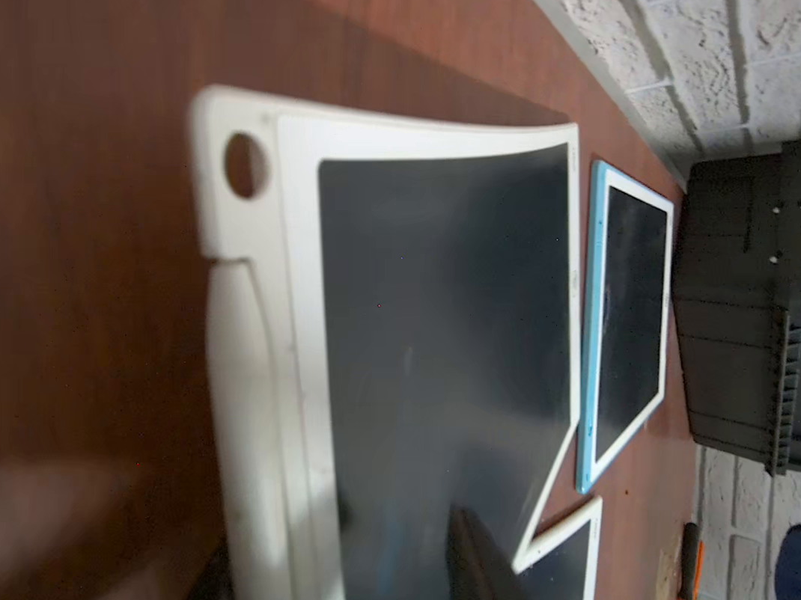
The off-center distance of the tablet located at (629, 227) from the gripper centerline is 190 mm to the right.
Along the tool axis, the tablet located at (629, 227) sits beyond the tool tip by 259 mm.
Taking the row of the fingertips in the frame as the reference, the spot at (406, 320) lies above it.
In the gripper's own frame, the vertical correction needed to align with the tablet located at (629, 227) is 63 mm down.
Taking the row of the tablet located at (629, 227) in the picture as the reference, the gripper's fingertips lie below it.
